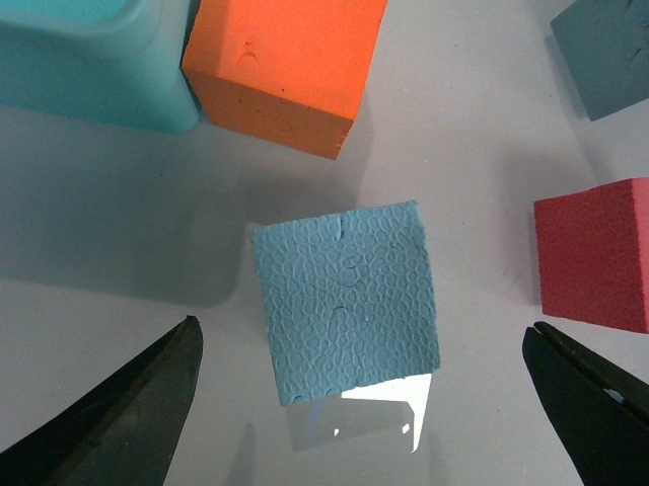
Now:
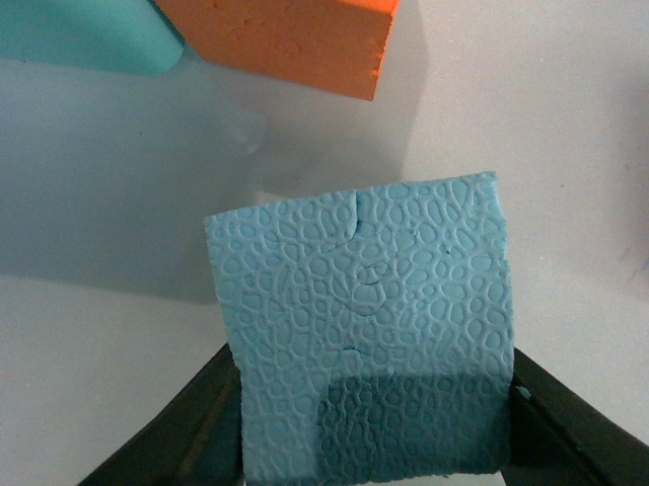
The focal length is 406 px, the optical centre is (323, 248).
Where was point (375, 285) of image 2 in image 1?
[353, 268]
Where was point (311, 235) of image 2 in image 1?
[315, 240]
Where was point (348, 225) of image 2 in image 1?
[336, 233]
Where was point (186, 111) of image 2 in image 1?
[198, 160]
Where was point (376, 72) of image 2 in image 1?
[340, 145]
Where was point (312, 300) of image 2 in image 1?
[316, 279]
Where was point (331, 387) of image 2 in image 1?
[329, 331]
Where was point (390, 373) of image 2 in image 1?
[366, 320]
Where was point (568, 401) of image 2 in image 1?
on the gripper
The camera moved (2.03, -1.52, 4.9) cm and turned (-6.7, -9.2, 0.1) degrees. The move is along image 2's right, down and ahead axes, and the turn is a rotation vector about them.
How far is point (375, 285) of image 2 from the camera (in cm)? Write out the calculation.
Match in image 1: (353, 268)
Lens distortion: small
Without the rotation = (353, 268) rotated by (6.7, 9.2, -0.1) degrees = (420, 220)
Parallax in y = 220 − 285 = -65 px
Pixels from centre = 220 − 248 = -28 px
Depth = (focal length × move down − pixels from centre × move ahead) / parallax = (406 × (-1.52) − (-28) × 4.9) / (-65) = (-617.12 − (-137.2)) / (-65) = -479.92 / (-65) = 7.4 cm
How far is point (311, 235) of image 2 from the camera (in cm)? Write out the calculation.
Match in image 1: (315, 240)
Lens distortion: small
Without the rotation = (315, 240) rotated by (6.7, 9.2, -0.1) degrees = (381, 192)
Parallax in x = 381 − 311 = 70 px
Pixels from centre = 381 − 323 = 58 px
Depth = (focal length × move right − pixels from centre × move ahead) / parallax = (406 × 2.03 − 58 × 4.9) / 70 = (824.18 − 284.2) / 70 = 539.98 / 70 = 7.7 cm
